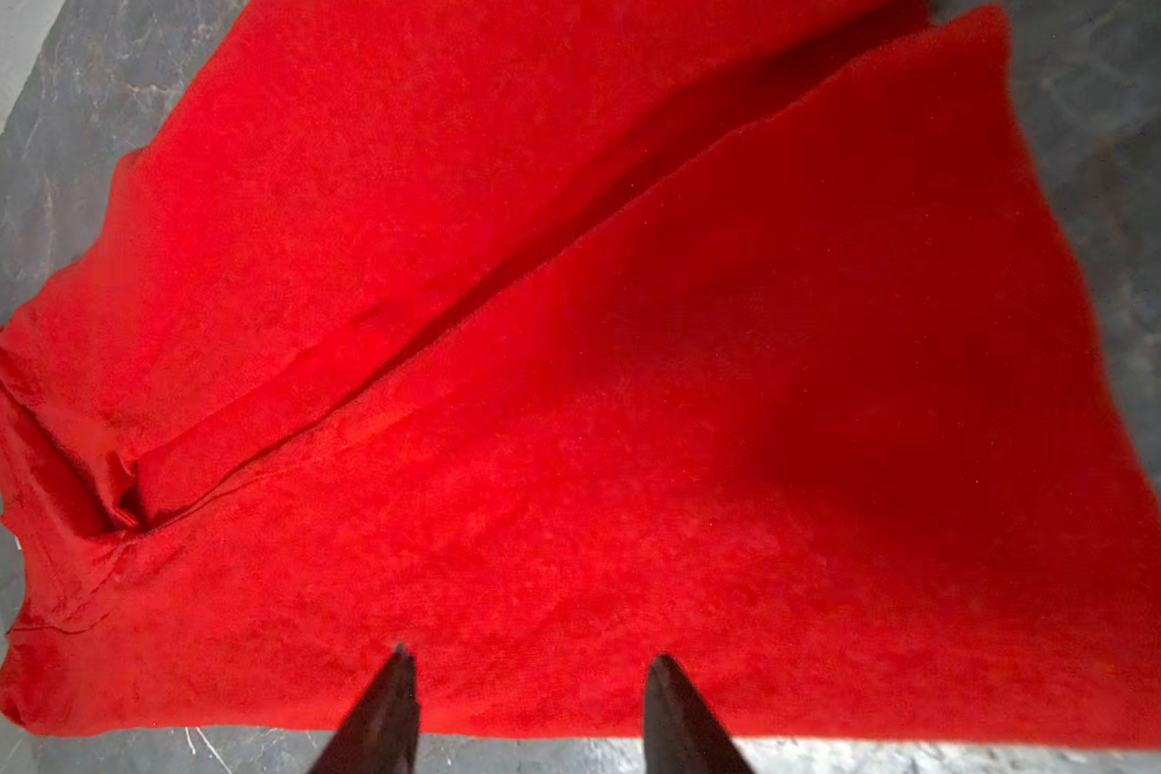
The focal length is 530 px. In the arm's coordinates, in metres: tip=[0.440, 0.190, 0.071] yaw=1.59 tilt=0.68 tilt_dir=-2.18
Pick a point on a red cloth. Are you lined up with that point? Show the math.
Red cloth: pixel (566, 342)
Going straight down, the gripper lands at: (636, 564)
Error right in the image ≈ -0.020 m
Error up in the image ≈ 0.054 m
Image right, in the arm's axes = (cos(yaw), sin(yaw)) = (cos(1.59), sin(1.59)) = (-0.019, 1.000)
Image up, in the arm's axes = (-sin(yaw), cos(yaw)) = (-1.000, -0.019)
Move = error right · image right + error up · image up = -0.020 · (-0.019, 1.000) + 0.054 · (-1.000, -0.019) = (-0.054, -0.021) m
Target = tip + move = (0.440, 0.190) + (-0.054, -0.021) = (0.386, 0.169) m
Length of the move = √((-0.054)² + (-0.021)²) = 0.058 m
Lined up (within 0.02 m)? 0.058 ≥ 0.02, so no
